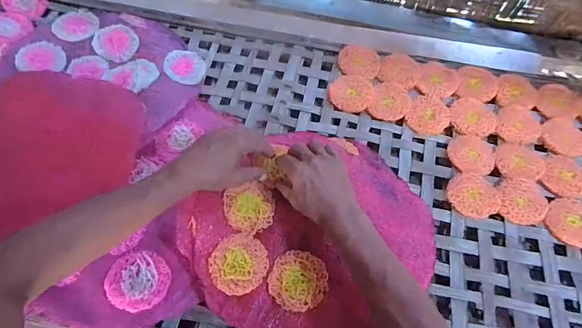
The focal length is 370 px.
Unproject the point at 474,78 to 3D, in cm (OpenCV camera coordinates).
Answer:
(33.8, -15.6, 69.3)

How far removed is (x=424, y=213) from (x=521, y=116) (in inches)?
11.02

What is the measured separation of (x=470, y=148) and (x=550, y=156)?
13.5 centimetres

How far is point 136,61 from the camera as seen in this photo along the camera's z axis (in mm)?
671

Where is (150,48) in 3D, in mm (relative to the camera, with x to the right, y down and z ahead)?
(-259, -211, 694)

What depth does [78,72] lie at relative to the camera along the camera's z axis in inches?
25.39

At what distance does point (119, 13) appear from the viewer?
2.396 feet

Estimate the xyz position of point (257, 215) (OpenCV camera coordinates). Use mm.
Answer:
(-48, 75, 524)

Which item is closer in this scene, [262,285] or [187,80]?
[262,285]

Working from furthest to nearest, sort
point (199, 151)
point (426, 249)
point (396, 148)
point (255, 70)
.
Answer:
point (255, 70) → point (396, 148) → point (426, 249) → point (199, 151)

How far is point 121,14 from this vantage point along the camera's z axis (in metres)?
0.73

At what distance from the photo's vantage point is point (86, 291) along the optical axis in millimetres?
461

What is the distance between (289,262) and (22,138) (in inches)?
17.75

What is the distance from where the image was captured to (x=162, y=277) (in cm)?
48.2

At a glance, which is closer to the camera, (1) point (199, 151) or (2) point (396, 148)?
(1) point (199, 151)

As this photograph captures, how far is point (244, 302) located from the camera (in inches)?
18.39

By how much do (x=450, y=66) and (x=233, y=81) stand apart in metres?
0.41

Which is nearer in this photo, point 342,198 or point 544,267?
point 342,198

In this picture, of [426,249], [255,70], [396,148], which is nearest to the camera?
[426,249]

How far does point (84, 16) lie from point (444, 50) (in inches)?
28.80

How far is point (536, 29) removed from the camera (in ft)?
2.97

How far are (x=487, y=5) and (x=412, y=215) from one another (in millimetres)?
637

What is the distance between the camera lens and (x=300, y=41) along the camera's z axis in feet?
2.39
